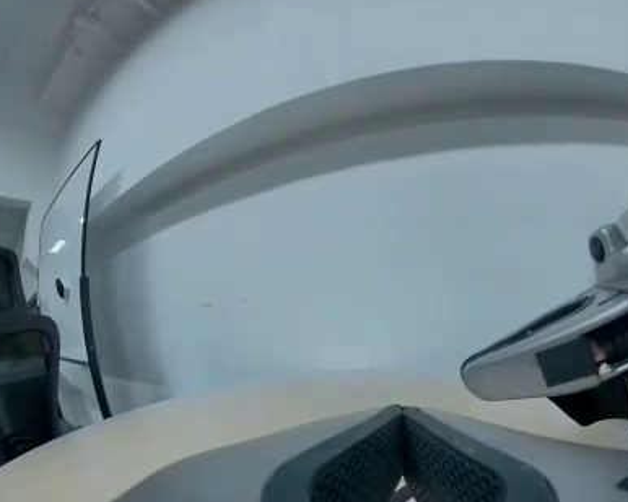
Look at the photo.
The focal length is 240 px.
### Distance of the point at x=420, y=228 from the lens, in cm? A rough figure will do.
60 cm

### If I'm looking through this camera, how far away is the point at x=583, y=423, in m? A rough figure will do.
0.07 m

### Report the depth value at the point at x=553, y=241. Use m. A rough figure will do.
0.43 m

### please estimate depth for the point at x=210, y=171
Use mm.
956 mm

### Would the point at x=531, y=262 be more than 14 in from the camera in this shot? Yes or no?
yes

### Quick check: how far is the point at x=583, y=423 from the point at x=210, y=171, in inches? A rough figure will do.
44 in

